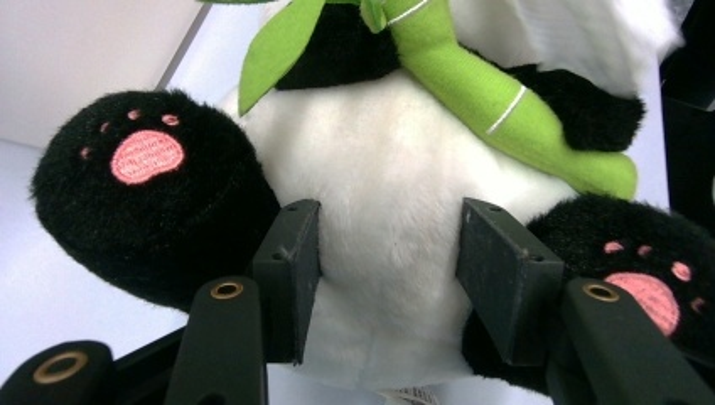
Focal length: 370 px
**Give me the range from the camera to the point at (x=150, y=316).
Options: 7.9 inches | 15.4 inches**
7.9 inches

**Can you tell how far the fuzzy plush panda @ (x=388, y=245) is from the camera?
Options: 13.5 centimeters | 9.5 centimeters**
9.5 centimeters

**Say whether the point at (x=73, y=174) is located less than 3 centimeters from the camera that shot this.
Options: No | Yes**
No

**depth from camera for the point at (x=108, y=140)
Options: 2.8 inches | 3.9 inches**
2.8 inches

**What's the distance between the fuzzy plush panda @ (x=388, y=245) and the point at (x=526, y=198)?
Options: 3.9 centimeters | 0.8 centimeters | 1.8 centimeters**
3.9 centimeters

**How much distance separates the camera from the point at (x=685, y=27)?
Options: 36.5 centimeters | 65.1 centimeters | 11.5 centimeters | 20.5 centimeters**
36.5 centimeters

